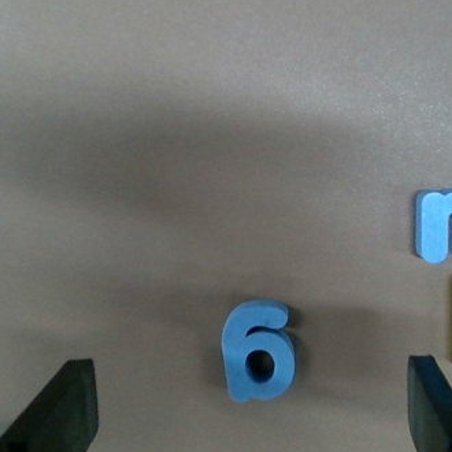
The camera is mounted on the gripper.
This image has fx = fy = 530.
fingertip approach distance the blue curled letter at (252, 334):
1.3 centimeters
